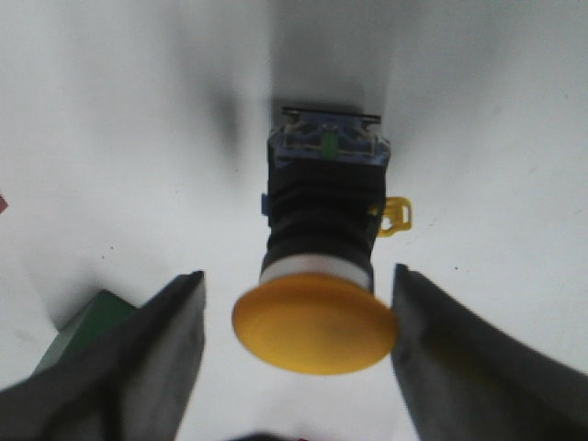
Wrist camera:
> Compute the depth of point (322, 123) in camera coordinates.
About 13 centimeters from the camera.
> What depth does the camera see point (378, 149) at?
13 centimeters from the camera.
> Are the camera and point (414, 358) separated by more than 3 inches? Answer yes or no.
Yes
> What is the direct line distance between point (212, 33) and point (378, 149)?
The distance is about 6 centimeters.
